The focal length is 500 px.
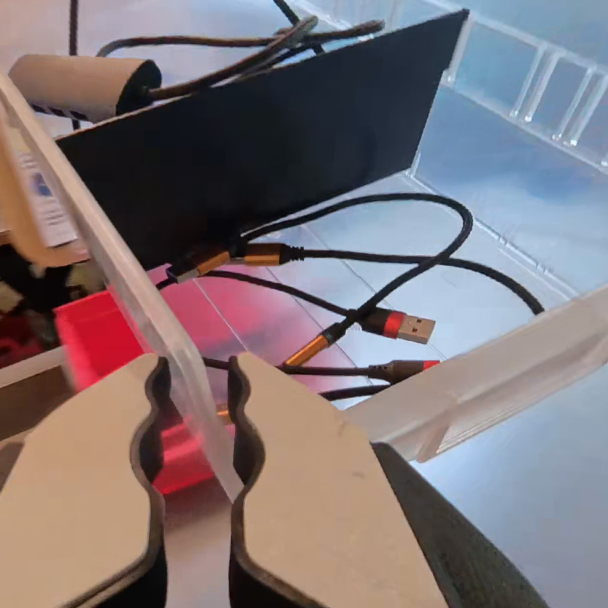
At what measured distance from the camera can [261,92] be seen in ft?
0.707

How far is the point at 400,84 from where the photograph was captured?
0.837 feet

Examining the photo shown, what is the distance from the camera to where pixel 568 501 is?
0.379 meters

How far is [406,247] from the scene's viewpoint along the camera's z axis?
28.1 centimetres

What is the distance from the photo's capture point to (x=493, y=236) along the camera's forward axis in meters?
0.285

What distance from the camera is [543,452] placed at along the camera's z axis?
0.425m

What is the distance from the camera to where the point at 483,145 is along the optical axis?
0.284 metres

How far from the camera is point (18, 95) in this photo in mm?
193

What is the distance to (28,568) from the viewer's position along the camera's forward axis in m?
0.058
